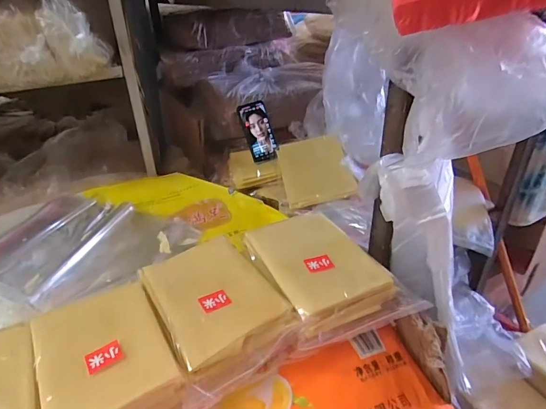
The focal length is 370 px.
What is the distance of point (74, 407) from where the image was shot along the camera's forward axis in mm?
395

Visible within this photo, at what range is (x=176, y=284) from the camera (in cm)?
55.9

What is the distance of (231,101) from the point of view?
39.52 inches

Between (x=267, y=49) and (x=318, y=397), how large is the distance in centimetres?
116.8

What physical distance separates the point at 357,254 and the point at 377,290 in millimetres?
72

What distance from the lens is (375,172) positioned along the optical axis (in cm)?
54.1

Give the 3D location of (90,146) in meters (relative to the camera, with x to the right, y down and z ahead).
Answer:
(-0.599, -0.189, 1.185)

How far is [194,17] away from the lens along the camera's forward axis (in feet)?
3.900

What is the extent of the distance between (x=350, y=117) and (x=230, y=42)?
0.647 m

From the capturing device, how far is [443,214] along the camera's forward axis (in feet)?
1.586

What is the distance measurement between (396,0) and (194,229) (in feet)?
1.935

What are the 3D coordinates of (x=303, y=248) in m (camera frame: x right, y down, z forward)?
(0.048, 0.071, 0.601)

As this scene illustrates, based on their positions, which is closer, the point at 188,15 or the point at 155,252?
the point at 155,252

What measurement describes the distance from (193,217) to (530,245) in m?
0.989

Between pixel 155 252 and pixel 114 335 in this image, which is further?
pixel 155 252

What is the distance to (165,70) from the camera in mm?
1198

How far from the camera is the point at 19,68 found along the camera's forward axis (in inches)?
27.36

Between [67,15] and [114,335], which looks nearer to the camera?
[114,335]

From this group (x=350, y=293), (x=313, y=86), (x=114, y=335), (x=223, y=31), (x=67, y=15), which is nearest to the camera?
(x=114, y=335)

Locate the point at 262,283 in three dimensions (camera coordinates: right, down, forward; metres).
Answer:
(-0.017, 0.117, 0.551)

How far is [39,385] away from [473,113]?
1.795 ft

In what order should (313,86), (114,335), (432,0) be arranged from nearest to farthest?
(432,0), (114,335), (313,86)

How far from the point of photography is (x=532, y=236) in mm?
1128
